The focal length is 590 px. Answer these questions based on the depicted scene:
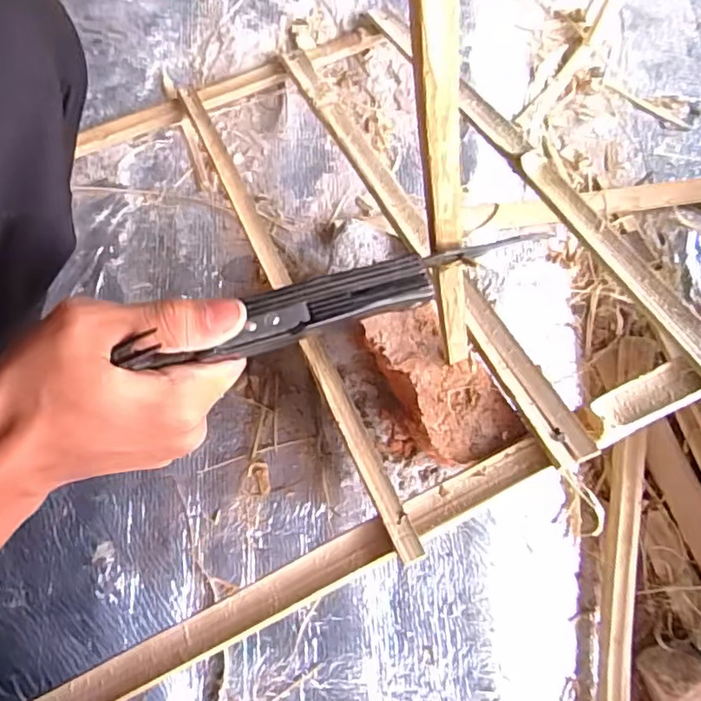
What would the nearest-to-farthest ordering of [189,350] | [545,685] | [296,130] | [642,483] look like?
[189,350]
[545,685]
[642,483]
[296,130]

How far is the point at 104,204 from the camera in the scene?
0.584m

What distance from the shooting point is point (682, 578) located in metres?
0.498

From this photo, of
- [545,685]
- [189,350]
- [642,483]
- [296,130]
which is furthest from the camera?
[296,130]

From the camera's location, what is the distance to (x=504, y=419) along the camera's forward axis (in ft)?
1.282

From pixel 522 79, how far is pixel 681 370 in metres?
0.426

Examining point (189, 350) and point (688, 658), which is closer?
point (189, 350)

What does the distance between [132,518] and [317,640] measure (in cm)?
18.8

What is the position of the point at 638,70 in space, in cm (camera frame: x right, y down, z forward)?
(32.1, -31.1, 68.7)

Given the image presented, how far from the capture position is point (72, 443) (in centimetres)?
24.8

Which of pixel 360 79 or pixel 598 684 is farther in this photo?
pixel 360 79

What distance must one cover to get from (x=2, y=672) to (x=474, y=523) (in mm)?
403

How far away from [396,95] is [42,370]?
0.523 metres

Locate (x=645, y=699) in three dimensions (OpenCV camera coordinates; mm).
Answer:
(243, 289, 481)

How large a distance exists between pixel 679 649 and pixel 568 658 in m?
0.087

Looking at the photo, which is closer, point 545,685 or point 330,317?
point 330,317

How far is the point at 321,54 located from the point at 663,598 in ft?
2.027

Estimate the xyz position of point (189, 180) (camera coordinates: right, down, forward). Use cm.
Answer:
(-16.5, -17.3, 60.4)

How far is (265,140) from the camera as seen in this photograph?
616mm

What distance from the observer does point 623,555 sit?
498 millimetres

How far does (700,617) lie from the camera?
18.87 inches

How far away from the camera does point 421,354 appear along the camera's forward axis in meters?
0.408

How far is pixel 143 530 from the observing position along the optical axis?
0.493 m
